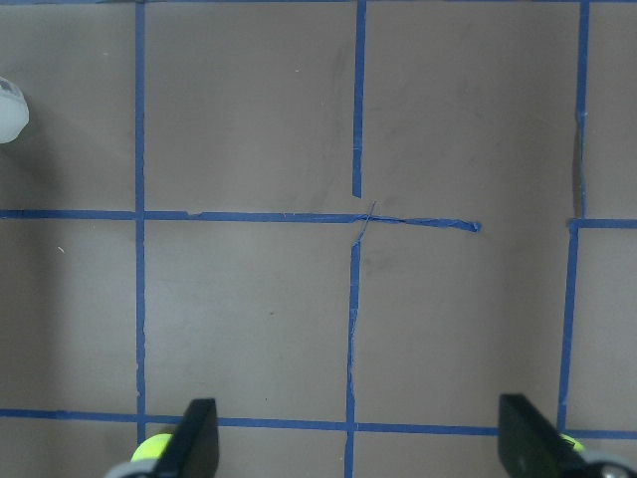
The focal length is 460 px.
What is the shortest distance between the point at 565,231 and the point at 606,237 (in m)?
0.05

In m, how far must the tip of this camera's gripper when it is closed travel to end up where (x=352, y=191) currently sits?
0.38

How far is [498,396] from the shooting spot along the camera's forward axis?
53.7 centimetres

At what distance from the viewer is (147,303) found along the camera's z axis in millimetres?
533

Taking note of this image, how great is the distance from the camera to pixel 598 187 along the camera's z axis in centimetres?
51.5

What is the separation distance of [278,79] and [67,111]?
24.3 centimetres

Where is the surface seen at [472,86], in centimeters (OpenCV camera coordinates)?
(16.9, -17.1, 51.1)

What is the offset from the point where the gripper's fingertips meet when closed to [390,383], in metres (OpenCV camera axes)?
(0.071, 0.109, 0.378)

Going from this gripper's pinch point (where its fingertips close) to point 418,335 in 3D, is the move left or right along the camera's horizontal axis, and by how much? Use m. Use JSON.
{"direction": "right", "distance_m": 0.102}

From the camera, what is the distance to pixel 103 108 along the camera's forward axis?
0.52 meters

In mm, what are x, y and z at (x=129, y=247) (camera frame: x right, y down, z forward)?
(-217, 8, 529)

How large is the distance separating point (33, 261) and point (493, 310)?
1.752 ft

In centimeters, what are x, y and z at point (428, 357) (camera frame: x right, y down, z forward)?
(12.6, 13.5, 53.5)

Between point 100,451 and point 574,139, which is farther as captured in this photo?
point 100,451

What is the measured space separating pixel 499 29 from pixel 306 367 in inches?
17.20

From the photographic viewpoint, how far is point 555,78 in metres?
0.51

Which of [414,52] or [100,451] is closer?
[414,52]

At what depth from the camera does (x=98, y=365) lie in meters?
0.54

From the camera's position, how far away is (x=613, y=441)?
0.54 m

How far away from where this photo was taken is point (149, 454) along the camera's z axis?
50.2cm

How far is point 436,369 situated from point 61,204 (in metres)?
0.47

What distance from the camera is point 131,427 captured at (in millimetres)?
543

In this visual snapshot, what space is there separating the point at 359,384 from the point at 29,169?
1.493 feet

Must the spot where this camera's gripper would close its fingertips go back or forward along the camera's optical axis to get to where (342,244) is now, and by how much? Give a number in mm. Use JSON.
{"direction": "forward", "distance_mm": 362}

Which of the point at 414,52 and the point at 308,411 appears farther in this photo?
the point at 308,411
